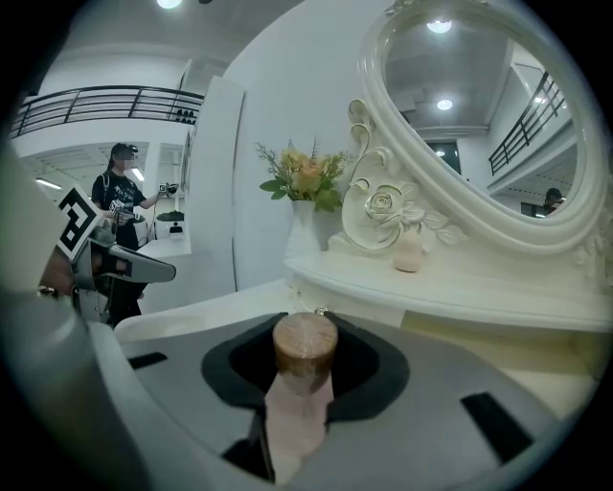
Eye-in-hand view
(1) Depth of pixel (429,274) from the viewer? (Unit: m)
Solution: Along the camera's viewing axis, pixel (429,274) is 0.155 metres out.
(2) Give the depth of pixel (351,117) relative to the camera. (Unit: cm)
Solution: Measured from the camera, pixel (351,117) is 24.0 centimetres away.
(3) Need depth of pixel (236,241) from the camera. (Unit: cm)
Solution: Measured from the camera, pixel (236,241) is 78.6 centimetres away.
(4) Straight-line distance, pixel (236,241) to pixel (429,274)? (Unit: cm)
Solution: As the crow flies, pixel (236,241) to pixel (429,274) is 85.0 centimetres.
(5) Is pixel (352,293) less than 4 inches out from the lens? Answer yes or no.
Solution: No
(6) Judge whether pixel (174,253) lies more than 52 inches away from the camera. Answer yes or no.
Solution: No
